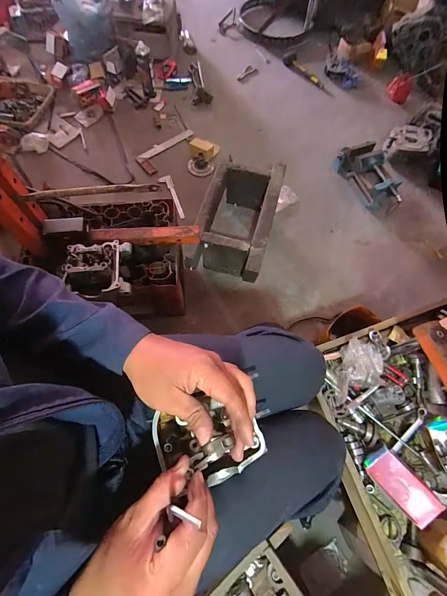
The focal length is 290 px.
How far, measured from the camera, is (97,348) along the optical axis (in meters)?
0.30

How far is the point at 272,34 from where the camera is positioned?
5.724 ft

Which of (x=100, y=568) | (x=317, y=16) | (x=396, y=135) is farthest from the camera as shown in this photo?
(x=317, y=16)

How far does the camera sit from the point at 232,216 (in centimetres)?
120.9

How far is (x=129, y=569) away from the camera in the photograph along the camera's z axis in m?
0.22

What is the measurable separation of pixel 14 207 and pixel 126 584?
0.69m

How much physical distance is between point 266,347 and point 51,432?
12.70 inches

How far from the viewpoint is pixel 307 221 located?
3.972 ft

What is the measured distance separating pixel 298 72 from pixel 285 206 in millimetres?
1021

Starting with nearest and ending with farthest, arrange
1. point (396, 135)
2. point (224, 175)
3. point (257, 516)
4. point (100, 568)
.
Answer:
point (100, 568)
point (257, 516)
point (224, 175)
point (396, 135)

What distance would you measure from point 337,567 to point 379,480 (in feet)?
1.34

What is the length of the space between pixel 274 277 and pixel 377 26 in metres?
1.85

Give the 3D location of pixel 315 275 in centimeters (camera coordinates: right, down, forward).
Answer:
(36.0, -8.8, 112.1)

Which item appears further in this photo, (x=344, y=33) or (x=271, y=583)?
(x=344, y=33)

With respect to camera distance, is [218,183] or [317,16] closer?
[218,183]

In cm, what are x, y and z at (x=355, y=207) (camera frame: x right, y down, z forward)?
(56.9, -38.9, 122.7)

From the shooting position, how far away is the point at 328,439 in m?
0.45

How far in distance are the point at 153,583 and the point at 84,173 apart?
1.51m

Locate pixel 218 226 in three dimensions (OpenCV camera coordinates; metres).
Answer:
(-0.022, -0.291, 1.164)

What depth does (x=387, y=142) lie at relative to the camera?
136.9 cm

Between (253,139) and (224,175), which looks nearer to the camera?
(224,175)

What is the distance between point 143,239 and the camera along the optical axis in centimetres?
79.4

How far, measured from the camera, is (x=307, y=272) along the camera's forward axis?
3.692 ft
